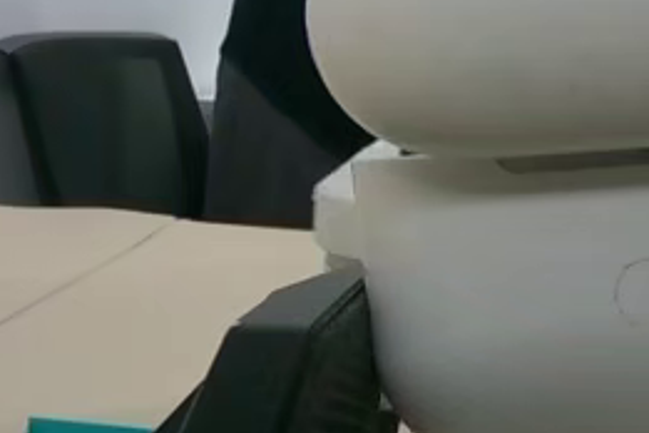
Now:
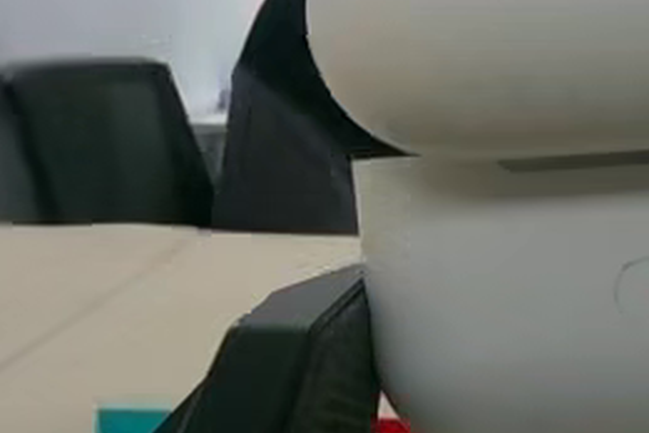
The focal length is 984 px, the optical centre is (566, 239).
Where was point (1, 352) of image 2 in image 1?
out of view
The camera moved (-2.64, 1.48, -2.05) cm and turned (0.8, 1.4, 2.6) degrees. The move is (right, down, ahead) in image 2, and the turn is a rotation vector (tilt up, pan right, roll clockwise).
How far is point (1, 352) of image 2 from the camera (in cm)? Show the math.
Match in image 1: out of view, so can't triangulate
Depth by eye ≈ 50.0 cm
